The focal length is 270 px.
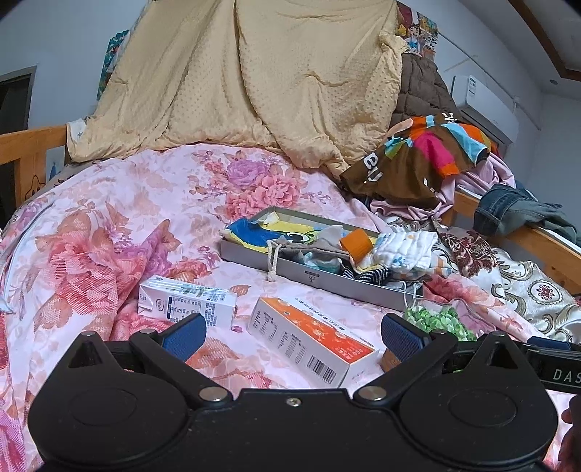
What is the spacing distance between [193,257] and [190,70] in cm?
80.1

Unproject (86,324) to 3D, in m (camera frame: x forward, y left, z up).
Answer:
(0.157, 0.158, -0.056)

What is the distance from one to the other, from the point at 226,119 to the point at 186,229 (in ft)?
1.741

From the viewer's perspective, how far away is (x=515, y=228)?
1.537 feet

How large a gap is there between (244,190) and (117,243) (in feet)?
1.462

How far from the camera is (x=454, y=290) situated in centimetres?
42.5

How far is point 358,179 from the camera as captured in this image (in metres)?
0.820

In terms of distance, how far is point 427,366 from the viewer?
0.071 m

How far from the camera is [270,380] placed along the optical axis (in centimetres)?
21.2

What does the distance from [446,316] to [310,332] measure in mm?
207

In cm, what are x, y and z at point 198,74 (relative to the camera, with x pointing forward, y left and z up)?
(79.4, 35.0, 64.1)

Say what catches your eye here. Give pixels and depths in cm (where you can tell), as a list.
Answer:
- orange box (309, 336): 24.7 cm
- tan blanket (254, 80): 89.6 cm
- wooden bed rail (25, 145)
- floral bedspread (120, 218): 37.2 cm

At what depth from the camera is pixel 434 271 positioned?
1.360 feet

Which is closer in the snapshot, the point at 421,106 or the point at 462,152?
the point at 462,152

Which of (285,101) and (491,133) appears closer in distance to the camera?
(285,101)

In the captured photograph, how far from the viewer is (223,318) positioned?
282mm

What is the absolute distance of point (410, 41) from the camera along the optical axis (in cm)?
115.8

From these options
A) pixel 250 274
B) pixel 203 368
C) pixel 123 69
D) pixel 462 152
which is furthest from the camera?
pixel 123 69
